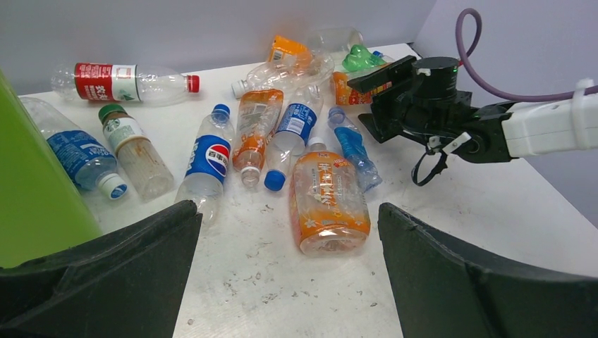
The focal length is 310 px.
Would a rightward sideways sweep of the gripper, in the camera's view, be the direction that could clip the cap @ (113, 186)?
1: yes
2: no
2: no
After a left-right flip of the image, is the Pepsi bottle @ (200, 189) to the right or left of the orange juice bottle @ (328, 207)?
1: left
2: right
2: right
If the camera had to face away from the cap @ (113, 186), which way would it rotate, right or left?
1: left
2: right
2: right
